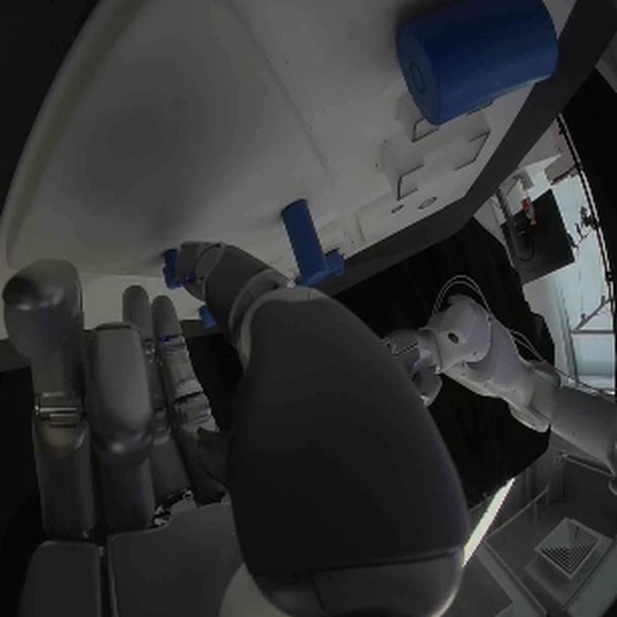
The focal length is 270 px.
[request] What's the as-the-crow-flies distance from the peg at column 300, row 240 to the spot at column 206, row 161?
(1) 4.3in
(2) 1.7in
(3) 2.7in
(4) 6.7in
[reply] (3) 2.7in
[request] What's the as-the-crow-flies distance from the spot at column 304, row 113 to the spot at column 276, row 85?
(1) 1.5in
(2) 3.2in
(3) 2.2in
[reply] (1) 1.5in
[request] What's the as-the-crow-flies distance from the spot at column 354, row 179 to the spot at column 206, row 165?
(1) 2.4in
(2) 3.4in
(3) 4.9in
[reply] (3) 4.9in
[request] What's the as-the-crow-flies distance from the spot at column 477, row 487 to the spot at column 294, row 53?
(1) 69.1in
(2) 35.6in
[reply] (1) 69.1in
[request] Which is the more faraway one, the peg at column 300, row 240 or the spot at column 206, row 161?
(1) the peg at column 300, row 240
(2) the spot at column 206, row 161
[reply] (1) the peg at column 300, row 240
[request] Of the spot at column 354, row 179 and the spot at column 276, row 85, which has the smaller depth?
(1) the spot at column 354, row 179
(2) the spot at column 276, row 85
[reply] (2) the spot at column 276, row 85
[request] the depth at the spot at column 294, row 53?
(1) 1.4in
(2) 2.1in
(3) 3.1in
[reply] (3) 3.1in
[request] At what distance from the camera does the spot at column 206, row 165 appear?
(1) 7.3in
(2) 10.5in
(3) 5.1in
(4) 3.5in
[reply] (4) 3.5in
